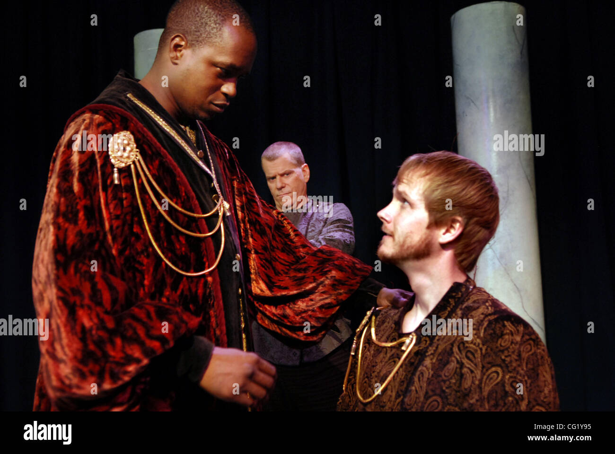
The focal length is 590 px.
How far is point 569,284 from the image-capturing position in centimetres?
302

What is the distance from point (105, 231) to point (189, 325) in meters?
0.26

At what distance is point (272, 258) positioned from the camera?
1676mm

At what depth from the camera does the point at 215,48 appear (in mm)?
1438

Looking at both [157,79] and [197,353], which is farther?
[157,79]

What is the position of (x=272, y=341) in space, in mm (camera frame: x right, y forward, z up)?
(-150, 2496, -489)

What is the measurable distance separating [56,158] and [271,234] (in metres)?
0.66

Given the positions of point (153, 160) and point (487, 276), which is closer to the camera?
point (153, 160)

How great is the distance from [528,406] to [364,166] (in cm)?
190

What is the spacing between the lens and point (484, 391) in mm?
1281

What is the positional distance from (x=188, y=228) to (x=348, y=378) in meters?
0.60

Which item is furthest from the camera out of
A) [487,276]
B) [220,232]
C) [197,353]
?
[487,276]

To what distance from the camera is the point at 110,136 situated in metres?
1.28

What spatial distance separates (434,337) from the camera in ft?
4.56

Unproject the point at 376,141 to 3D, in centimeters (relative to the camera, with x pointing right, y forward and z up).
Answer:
(36, 301, 44)

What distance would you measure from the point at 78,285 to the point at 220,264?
38 centimetres

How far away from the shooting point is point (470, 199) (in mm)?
1418

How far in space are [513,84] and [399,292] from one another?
1.56m

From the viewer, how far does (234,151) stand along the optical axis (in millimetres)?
3160

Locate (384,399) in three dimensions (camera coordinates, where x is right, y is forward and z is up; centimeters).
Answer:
(19, 142, -42)

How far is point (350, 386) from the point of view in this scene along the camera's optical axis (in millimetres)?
1559

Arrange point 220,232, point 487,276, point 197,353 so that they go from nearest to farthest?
point 197,353
point 220,232
point 487,276

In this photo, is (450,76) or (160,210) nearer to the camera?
(160,210)
